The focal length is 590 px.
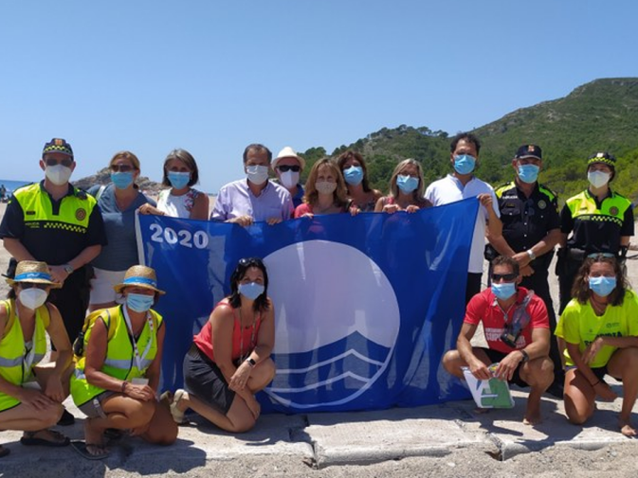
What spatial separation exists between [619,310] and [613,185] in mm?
27015

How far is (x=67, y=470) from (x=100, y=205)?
239cm

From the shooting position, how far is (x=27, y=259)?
192 inches

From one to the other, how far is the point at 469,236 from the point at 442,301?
66 cm

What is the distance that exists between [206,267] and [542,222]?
10.5 feet

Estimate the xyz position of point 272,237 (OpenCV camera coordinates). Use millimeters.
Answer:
(-419, -17, 5397)

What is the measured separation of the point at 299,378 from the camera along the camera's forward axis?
5361 millimetres

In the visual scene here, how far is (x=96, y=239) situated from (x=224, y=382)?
5.41 feet

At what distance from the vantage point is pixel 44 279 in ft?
13.8

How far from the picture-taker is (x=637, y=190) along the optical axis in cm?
2495

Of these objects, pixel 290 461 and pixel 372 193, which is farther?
pixel 372 193

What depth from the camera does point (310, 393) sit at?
17.5 ft

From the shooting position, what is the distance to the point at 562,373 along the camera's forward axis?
598 cm

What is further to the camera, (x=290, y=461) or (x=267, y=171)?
(x=267, y=171)

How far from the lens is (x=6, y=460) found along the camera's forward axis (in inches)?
164

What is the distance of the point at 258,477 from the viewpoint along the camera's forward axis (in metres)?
4.11

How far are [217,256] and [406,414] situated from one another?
2193 mm

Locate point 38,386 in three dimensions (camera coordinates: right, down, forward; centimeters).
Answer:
(-203, 107, 439)

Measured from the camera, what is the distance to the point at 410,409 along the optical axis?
17.6 feet

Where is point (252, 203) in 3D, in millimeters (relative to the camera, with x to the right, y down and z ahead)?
(-617, -336, 5571)

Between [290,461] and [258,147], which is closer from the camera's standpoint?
[290,461]
